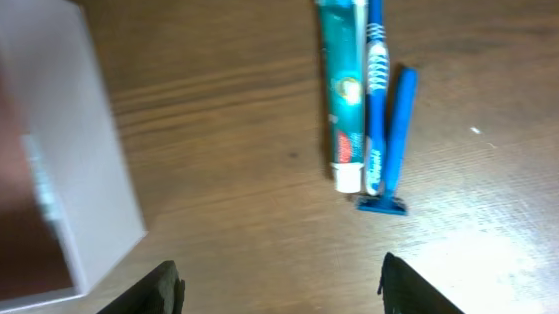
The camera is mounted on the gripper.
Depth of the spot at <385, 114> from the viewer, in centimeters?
25.6 centimeters
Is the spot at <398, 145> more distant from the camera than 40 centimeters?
No
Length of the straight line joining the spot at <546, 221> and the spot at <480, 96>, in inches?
4.8 inches
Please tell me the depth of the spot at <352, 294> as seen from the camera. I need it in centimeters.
28.6 centimeters
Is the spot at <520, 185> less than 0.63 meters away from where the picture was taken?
Yes
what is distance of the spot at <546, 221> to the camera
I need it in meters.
0.275 meters
